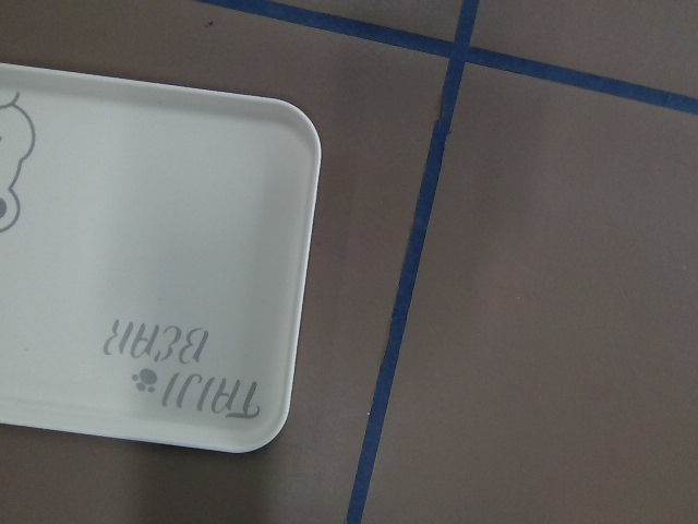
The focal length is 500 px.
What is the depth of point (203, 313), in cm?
32.7
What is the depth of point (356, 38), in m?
0.322
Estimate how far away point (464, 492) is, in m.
0.337
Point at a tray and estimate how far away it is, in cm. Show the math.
Location: (158, 202)
Edges: (119, 436), (163, 85)
Size in the image = sqrt((163 - 119)^2 + (436 - 85)^2) = 354 px
True size: about 22.6 cm
Depth = focal length * true size / size in the image = 500 * 22.6 / 354 = 31.9 cm
